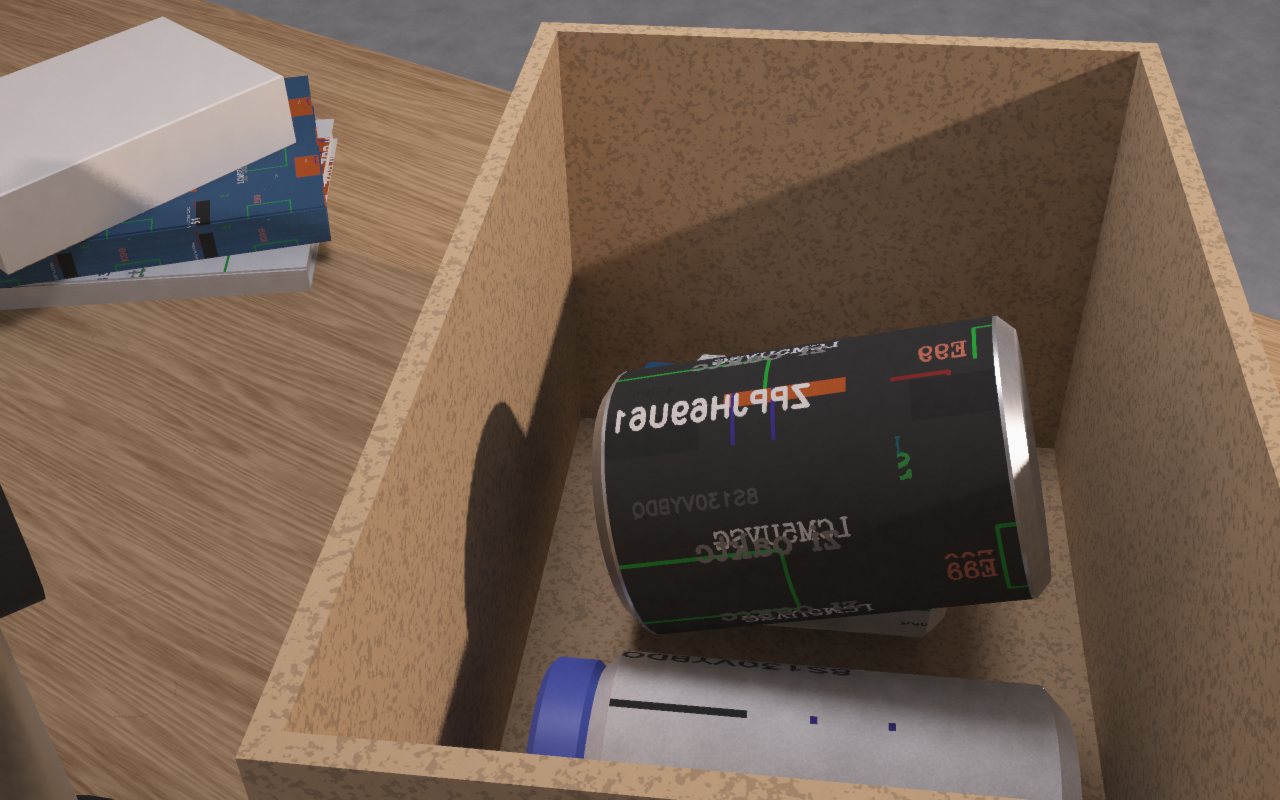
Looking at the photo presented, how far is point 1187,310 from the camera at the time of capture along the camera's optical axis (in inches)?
14.82

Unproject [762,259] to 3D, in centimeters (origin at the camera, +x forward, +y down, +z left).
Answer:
(52.0, -5.1, -4.5)

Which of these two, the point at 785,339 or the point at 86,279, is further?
the point at 86,279

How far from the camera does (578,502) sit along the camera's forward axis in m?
0.540

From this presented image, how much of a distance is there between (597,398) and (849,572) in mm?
230

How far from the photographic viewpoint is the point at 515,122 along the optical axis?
425mm

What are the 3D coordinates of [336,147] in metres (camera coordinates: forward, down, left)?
(0.762, -0.134, 0.162)

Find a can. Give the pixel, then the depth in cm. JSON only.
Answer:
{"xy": [823, 481], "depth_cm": 35.0}

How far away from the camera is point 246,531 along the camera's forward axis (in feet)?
1.760

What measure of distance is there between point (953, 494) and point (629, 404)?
8.8 cm

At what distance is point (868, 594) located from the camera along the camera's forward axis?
0.362 m

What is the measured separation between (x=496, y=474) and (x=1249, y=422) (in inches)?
8.12

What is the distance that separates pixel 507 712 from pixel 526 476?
76mm

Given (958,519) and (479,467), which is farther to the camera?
(479,467)

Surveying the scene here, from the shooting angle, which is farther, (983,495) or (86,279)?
(86,279)

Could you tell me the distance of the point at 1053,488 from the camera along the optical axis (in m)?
0.541

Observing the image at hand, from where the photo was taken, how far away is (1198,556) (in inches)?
13.86

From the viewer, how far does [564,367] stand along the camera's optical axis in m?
0.530
